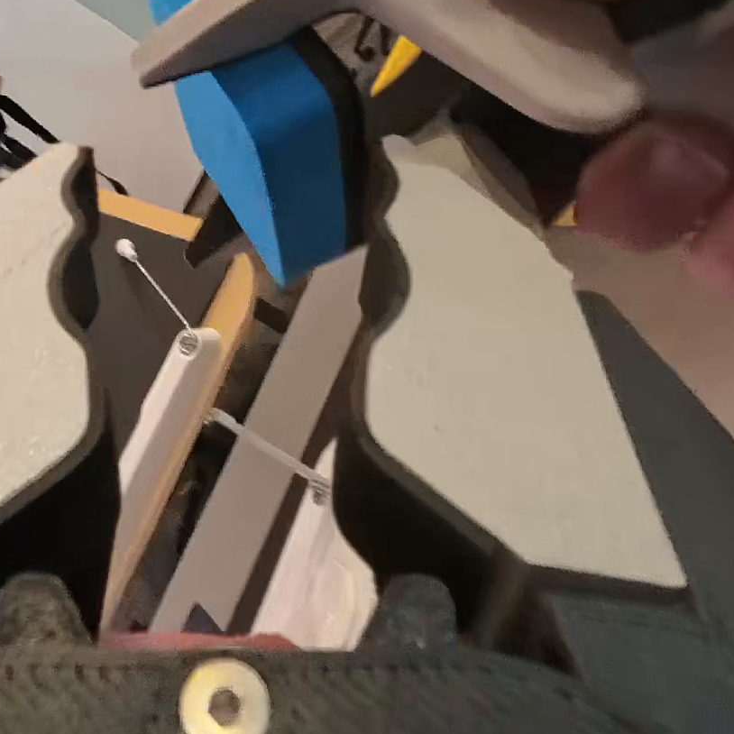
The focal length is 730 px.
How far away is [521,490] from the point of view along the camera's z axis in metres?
0.07

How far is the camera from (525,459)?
0.254 feet

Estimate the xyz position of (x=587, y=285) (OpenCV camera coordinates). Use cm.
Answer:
(11.9, -5.2, 44.1)

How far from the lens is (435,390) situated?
8.2cm

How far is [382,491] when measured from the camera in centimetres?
7.5

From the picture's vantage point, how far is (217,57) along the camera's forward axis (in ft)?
0.36

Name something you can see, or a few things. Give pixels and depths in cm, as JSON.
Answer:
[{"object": "eraser", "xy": [260, 155], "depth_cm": 11.5}]

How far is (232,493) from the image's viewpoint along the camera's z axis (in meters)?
0.69

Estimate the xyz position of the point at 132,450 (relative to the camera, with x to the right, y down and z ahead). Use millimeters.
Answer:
(-120, 39, 366)

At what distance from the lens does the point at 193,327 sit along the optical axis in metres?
0.40

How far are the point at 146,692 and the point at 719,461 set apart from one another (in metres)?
0.06

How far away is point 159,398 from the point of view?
0.37 metres

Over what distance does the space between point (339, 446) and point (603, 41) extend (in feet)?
1.52
